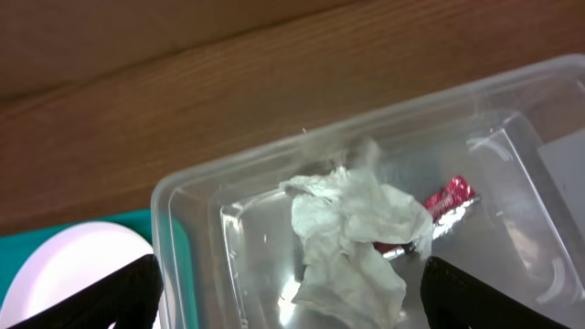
the spot at pixel (370, 228) depth estimate (cm):
24
estimated depth of the spot at pixel (233, 241) (cm):
29
nearer of the spot at pixel (223, 39) and the spot at pixel (322, 262):
spot at pixel (322, 262)
the spot at pixel (356, 82) depth estimate (cm):
32
